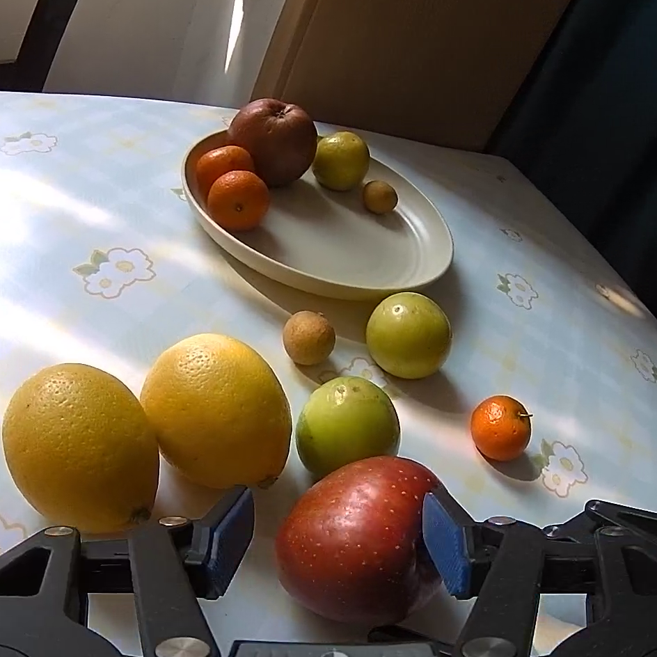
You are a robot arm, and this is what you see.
### If a spotlight crossed the photo starting at the right edge, would it light the small mandarin @ 499,428 after or before lighting the centre?
before

### In a re-render with exponential distance fog, which would show stronger contrast, the red apple or the small mandarin @ 499,428?
the red apple

### In a pixel editor, which arrow, right or left, would you hold to drag a marker placed on the red apple over to the small mandarin @ 499,428?
right

### A caption banner slides in from one edge of the photo. From which edge, top or bottom, must it come to cover the red apple before the small brown fruit @ 307,337?
bottom

### Would the red apple need a longer hook than the small mandarin @ 499,428 to pull it in to the camera?
no

